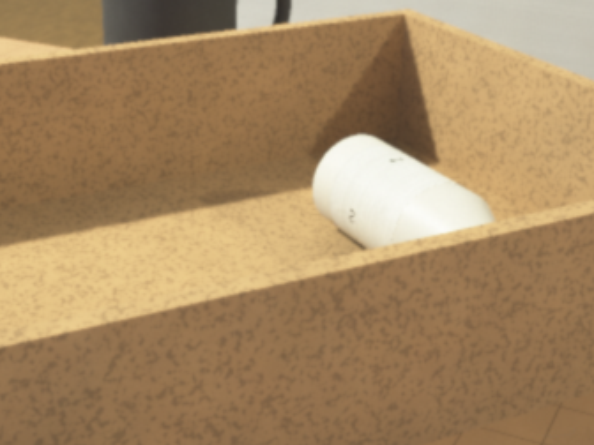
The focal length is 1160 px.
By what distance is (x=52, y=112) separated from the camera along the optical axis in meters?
0.557

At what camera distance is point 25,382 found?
31.0 centimetres

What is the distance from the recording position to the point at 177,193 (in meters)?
0.587

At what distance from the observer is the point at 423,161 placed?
63.8cm

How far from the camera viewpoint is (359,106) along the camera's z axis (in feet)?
2.127

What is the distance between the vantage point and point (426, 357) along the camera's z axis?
38.4 cm
